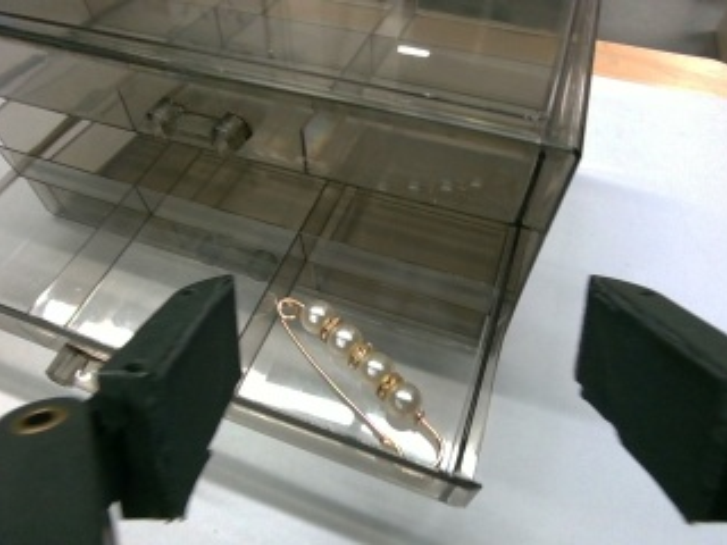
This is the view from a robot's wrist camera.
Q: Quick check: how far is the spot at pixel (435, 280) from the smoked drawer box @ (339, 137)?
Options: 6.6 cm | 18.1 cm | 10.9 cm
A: 6.6 cm
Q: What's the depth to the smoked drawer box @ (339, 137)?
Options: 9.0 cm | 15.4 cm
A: 15.4 cm
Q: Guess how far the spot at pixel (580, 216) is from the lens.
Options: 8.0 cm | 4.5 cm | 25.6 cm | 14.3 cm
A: 25.6 cm
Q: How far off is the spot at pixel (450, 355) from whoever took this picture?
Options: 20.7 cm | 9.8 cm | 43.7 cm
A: 20.7 cm
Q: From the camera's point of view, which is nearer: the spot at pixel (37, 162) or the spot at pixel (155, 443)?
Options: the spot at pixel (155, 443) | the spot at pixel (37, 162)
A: the spot at pixel (155, 443)
